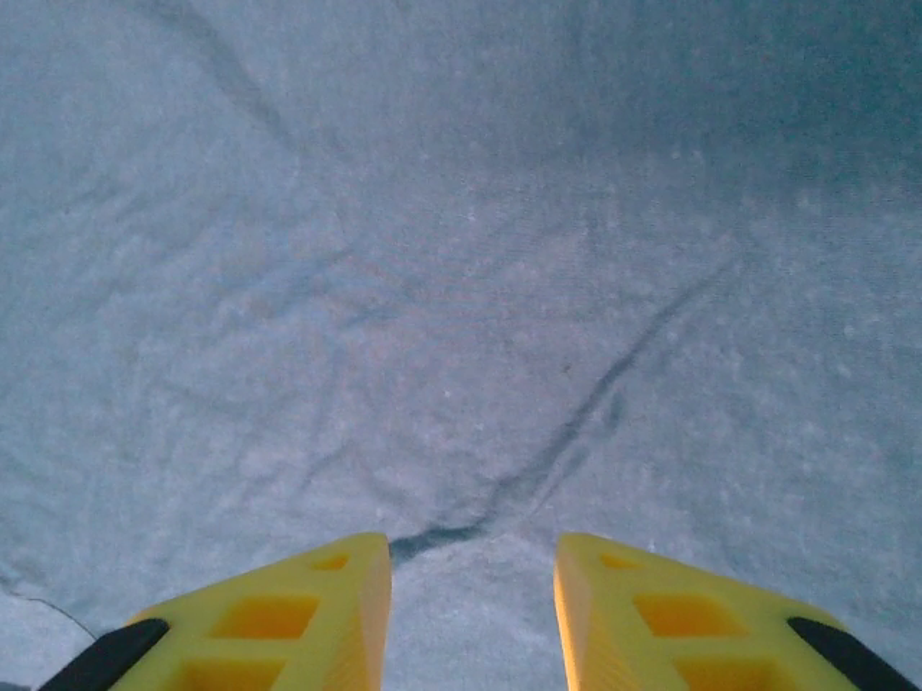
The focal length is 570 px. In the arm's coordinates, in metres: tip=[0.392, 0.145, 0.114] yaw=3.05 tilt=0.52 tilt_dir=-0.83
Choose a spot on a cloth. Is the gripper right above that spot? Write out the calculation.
Cloth: at (463, 288)
Going straight down, the gripper lands at: (590, 419)
Gap right in the image ~ -0.045 m
Gap up in the image ~ 0.044 m
Image right, in the arm's axes = (cos(yaw), sin(yaw)) = (cos(3.05), sin(3.05)) = (-0.996, 0.091)
Image up, in the arm's axes = (-sin(yaw), cos(yaw)) = (-0.091, -0.996)
Move = gap right * image right + gap up * image up = -0.045 * (-0.996, 0.091) + 0.044 * (-0.091, -0.996) = (0.041, -0.048) m
Target = tip + move = (0.392, 0.145) + (0.041, -0.048) = (0.433, 0.097) m
Length of the move = sqrt(0.041**2 + (-0.048)**2) = 0.063 m
Lined up (within 0.02 m)? 0.063 >= 0.02, so no
